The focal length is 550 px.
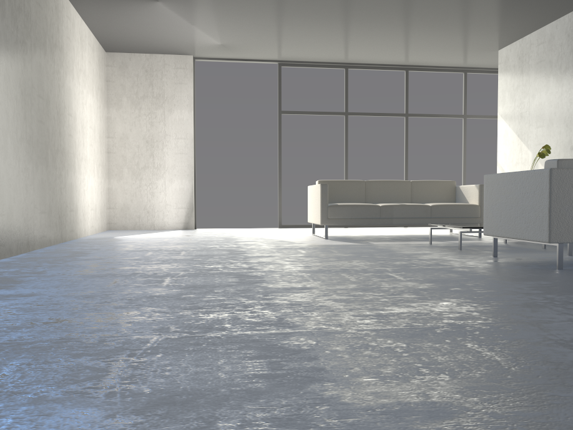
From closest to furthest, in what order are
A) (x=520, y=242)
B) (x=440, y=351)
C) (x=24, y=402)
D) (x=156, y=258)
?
(x=24, y=402), (x=440, y=351), (x=156, y=258), (x=520, y=242)

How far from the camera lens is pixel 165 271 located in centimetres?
321

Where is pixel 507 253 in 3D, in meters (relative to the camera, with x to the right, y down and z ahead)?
(1.72, 0.30, 4.27)

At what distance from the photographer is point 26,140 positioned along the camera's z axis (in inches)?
175

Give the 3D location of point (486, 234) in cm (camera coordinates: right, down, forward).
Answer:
(143, 14, 393)

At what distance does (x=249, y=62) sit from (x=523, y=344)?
731cm

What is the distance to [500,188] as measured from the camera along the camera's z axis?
12.3 feet

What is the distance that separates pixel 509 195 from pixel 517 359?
8.04 ft

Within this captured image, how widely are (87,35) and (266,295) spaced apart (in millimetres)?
5490

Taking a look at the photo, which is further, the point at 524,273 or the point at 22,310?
the point at 524,273

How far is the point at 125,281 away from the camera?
2789 millimetres

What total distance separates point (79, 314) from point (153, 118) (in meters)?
6.30

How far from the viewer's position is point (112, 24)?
259 inches

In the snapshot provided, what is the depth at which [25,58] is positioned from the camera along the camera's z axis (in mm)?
4456

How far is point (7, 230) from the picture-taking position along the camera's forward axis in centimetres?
402

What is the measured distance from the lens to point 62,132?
5.50 metres

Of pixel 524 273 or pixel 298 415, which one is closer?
pixel 298 415

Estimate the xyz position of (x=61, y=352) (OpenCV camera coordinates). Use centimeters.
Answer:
(-60, 37, 147)

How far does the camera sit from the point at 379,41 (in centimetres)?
727

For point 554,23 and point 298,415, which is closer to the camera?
point 298,415

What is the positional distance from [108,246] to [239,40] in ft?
11.6

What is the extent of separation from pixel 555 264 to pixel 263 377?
9.34 feet

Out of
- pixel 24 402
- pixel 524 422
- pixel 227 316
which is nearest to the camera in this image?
pixel 524 422
